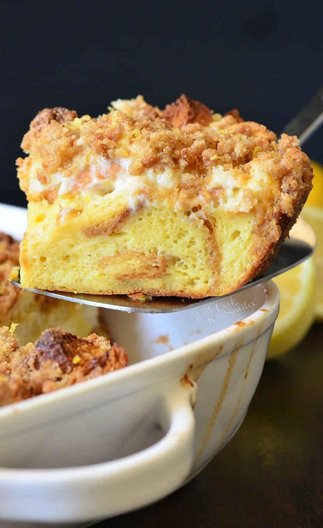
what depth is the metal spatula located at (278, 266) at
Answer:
29.4 cm
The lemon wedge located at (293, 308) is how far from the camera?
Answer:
36.7 cm
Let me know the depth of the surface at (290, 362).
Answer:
36.1 cm
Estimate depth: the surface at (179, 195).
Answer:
26.2 cm
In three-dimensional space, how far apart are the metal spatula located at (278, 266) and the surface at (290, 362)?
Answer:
8.0 cm
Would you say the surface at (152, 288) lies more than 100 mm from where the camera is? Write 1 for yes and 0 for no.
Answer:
1
